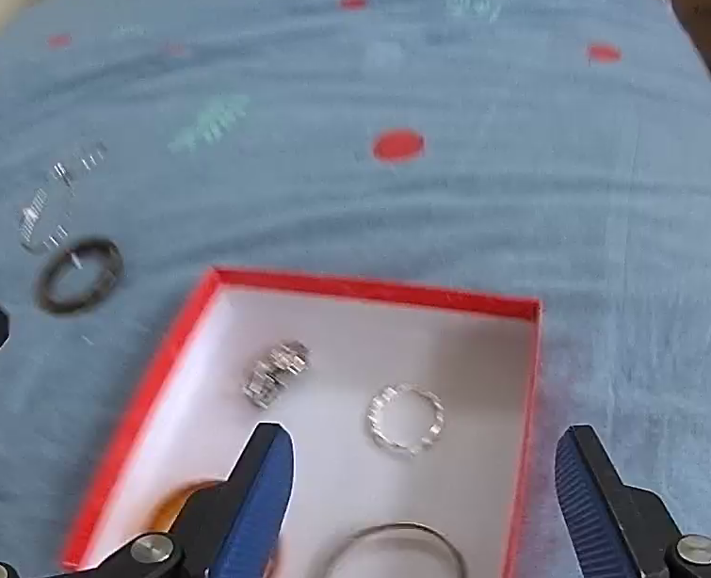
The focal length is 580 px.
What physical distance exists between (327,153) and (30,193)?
0.31 metres

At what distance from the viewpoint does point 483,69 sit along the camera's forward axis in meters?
0.58

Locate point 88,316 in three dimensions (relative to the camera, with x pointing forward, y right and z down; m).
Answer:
(0.392, -0.196, 0.020)

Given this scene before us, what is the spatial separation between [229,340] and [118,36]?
700 millimetres

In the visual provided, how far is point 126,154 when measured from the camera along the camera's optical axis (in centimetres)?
54.1

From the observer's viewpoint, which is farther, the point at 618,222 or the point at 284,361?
the point at 618,222

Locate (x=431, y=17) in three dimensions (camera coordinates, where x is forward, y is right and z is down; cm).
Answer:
(69.3, 9.2, -35.3)

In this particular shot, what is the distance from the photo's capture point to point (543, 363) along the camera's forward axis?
1.024ft

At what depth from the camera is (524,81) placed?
0.55 m

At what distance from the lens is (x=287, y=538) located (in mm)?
272

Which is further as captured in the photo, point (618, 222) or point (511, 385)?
point (618, 222)

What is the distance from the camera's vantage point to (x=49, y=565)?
0.887ft

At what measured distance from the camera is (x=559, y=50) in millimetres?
603

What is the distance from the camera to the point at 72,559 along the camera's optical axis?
24.4cm

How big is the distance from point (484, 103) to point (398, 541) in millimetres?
414

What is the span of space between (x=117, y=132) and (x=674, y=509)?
60.3 cm

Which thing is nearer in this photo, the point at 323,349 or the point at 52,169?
the point at 323,349
